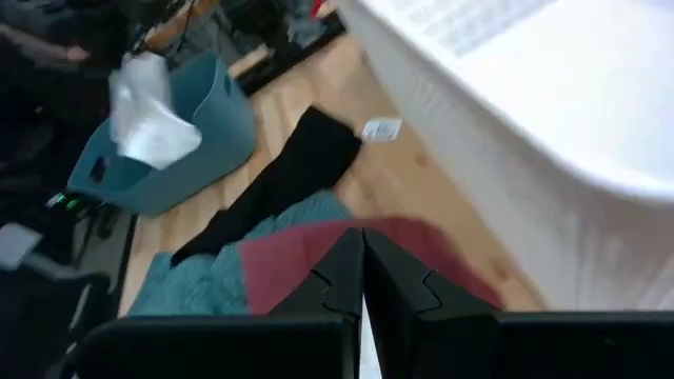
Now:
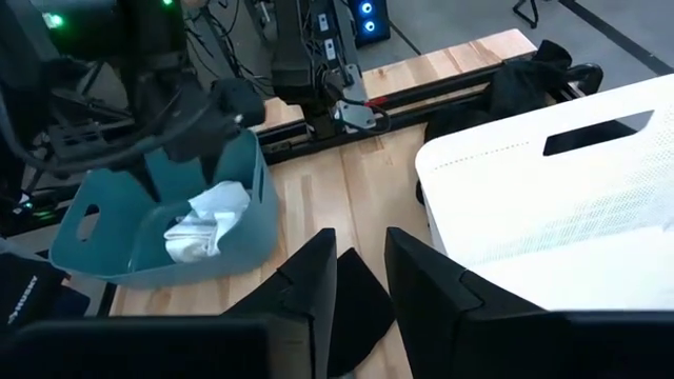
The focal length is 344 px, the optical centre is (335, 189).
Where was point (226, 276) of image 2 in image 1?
[220, 178]
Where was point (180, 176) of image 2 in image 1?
hidden
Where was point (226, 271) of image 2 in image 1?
[217, 170]
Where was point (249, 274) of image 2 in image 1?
[238, 172]
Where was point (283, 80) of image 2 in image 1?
[229, 3]
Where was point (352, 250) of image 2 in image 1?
[311, 108]
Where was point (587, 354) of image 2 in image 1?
on the gripper
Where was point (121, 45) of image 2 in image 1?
moved
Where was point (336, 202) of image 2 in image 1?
[303, 97]
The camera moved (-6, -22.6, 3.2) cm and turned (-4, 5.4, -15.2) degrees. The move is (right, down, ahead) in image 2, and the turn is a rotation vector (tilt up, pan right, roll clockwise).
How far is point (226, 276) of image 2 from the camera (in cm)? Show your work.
Match in image 1: (220, 178)
Lens distortion: small
Corrected for the turn = (220, 178) rotated by (4, -5.4, 15.2) degrees = (193, 118)
Shift in y = 118 - 276 = -158 px
Pixels from centre = 118 - 189 = -71 px
Depth = (focal length · move down - pixels from centre · move ahead) / shift = (344 · (-22.6) - (-71) · 3.2) / (-158) = (-7774.4 - (-227.2)) / (-158) = -7547.2 / (-158) = 47.8 cm
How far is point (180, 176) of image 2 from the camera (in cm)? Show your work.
Match in image 1: hidden, so can't triangulate
Estimated depth ≈ 53.7 cm
